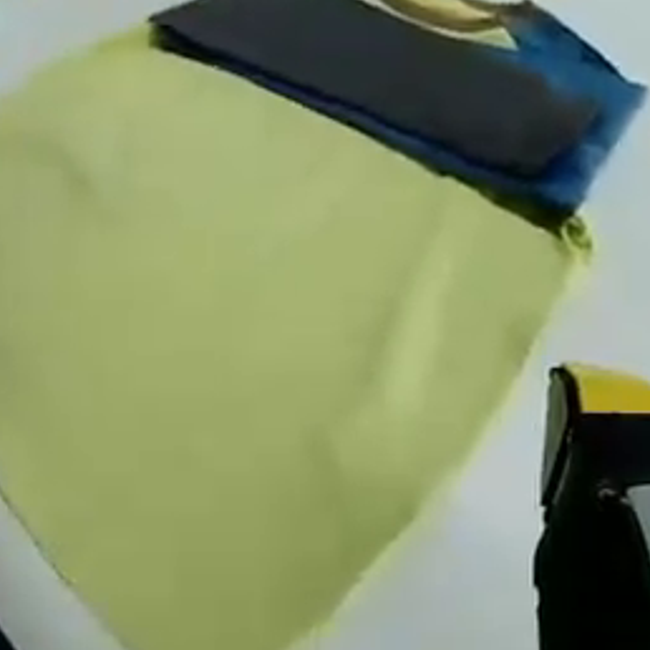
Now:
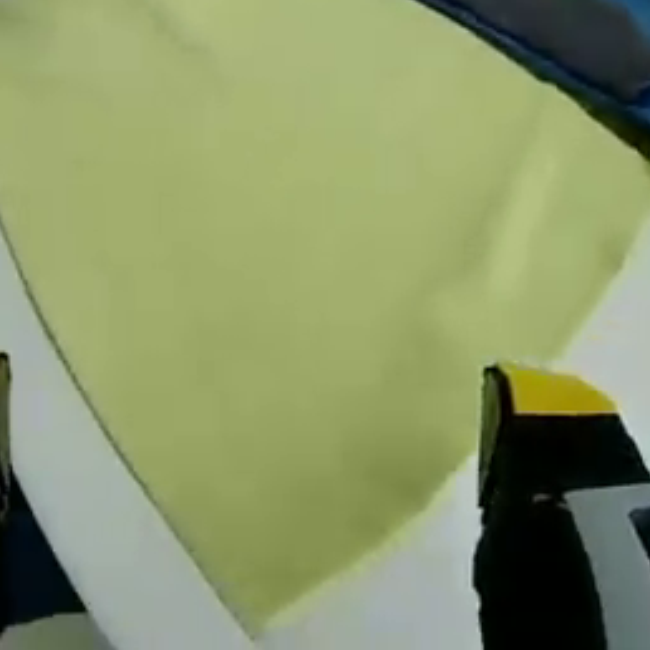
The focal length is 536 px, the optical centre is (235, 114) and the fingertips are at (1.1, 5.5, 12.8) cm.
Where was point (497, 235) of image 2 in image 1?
[396, 347]
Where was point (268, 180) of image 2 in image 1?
[169, 322]
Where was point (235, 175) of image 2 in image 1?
[139, 321]
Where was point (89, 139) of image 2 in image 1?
[8, 300]
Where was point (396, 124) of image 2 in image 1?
[289, 249]
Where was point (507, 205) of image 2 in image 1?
[405, 314]
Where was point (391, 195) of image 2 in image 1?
[286, 324]
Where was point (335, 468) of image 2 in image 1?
[255, 586]
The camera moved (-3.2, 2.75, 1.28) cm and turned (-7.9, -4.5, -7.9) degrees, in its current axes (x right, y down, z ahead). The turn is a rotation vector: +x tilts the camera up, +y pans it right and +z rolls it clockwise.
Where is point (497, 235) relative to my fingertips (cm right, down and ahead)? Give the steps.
Same point in image 1: (396, 347)
Lens distortion: too large to triangulate
Depth by eye ~ 17.0 cm
Right of the camera ~ 9.2 cm
Down from the camera ~ 4.3 cm
Offset = (right, down, depth) - fingertips = (9.2, 4.3, 17.0) - (1.1, 5.5, 12.8) = (8.1, -1.2, 4.2) cm
Is that point where the fingertips would close? no
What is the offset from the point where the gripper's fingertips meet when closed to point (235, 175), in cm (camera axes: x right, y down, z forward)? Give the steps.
Same point in image 1: (139, 321)
Lens distortion: too large to triangulate
Depth by eye ~ 20.8 cm
Right of the camera = (x - centre x) * depth / focal length = (235 - 235) * 20.8 / 536 = 0.0 cm
Down from the camera = (y - centre y) * depth / focal length = (175 - 114) * 20.8 / 536 = 2.4 cm
Offset = (right, down, depth) - fingertips = (0.0, 2.4, 20.8) - (1.1, 5.5, 12.8) = (-1.1, -3.1, 8.0) cm
Is that point where the fingertips would close? no
